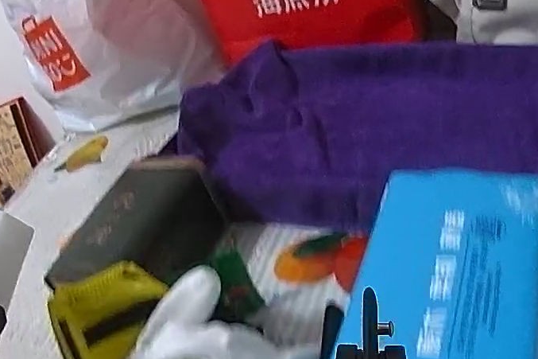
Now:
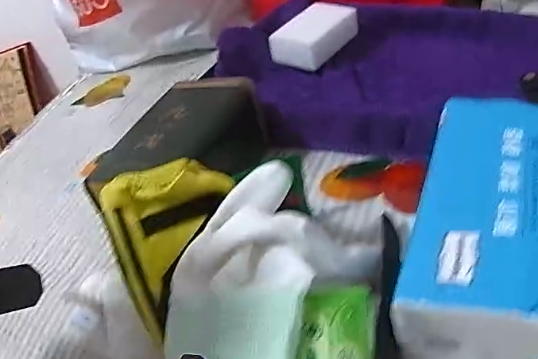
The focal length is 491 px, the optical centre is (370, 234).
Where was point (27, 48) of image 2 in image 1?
[20, 103]
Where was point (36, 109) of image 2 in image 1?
[33, 164]
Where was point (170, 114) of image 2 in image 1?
[120, 202]
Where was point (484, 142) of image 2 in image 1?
[424, 228]
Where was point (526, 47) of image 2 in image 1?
[501, 81]
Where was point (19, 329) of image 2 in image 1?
out of view
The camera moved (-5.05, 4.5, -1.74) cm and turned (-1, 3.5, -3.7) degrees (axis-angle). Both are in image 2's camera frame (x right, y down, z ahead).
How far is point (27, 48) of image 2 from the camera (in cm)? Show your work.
Match in image 1: (20, 103)
Lens distortion: too large to triangulate
Depth ≈ 73.6 cm
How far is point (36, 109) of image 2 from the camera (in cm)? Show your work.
Match in image 1: (33, 164)
Lens distortion: too large to triangulate
Depth ≈ 78.7 cm
